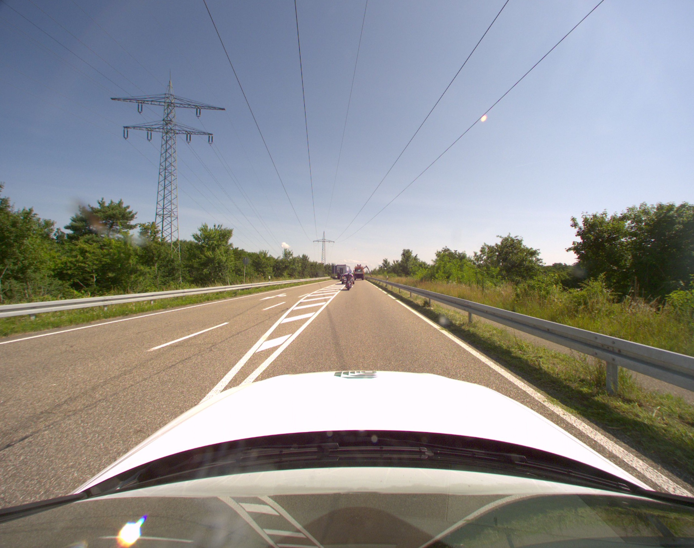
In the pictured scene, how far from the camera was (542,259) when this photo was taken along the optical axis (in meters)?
24.2

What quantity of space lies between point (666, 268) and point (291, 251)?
43972 mm

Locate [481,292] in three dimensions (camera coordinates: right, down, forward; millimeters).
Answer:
(6461, 996, 12956)

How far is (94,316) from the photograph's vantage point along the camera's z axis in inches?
335

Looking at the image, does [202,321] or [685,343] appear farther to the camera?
[202,321]

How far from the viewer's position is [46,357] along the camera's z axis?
4.90m

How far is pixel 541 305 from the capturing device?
980 cm

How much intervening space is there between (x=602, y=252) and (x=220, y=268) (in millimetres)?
28440

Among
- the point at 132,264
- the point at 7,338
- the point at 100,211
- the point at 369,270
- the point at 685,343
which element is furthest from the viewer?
the point at 369,270

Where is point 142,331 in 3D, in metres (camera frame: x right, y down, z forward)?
(-5.60, 1.57, 6.96)

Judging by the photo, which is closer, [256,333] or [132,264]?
[256,333]

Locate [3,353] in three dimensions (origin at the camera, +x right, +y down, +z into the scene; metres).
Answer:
(-6.86, 1.58, 5.11)

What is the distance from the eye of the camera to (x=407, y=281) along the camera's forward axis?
31626 mm

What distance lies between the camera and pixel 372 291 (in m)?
21.9

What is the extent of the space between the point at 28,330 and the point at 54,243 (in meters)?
14.7

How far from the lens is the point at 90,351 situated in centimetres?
526

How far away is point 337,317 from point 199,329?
163 inches

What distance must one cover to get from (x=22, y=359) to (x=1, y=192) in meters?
11.9

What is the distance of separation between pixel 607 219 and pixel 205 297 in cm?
2553

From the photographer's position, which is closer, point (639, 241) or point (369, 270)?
point (639, 241)

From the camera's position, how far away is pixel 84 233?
34151 mm

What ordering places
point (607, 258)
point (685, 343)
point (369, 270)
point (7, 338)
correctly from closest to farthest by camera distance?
point (685, 343), point (7, 338), point (607, 258), point (369, 270)

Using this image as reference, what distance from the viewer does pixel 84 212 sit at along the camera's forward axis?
3552 centimetres
